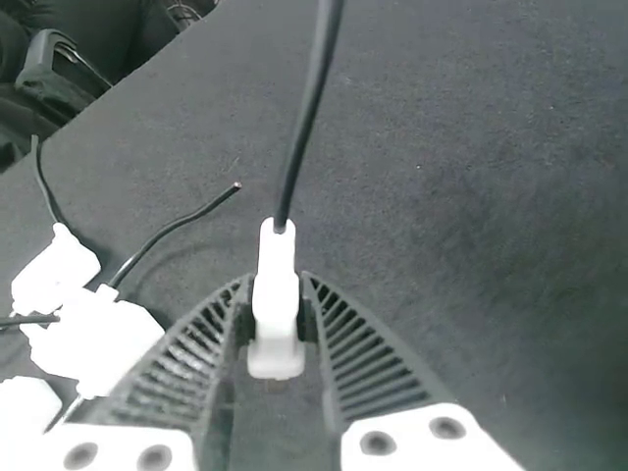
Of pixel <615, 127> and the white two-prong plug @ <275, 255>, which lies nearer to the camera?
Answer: I'd say the white two-prong plug @ <275, 255>.
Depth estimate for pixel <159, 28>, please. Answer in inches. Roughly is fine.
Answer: Approximately 41 inches.
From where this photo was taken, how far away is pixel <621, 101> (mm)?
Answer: The camera is 210 millimetres from pixel <621, 101>.
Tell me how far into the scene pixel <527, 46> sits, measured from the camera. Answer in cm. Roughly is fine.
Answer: I'd estimate 24 centimetres.
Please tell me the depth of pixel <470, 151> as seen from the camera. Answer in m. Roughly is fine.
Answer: Pixel <470, 151> sits about 0.23 metres away.
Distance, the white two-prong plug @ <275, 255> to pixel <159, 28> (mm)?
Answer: Roughly 1080 millimetres.
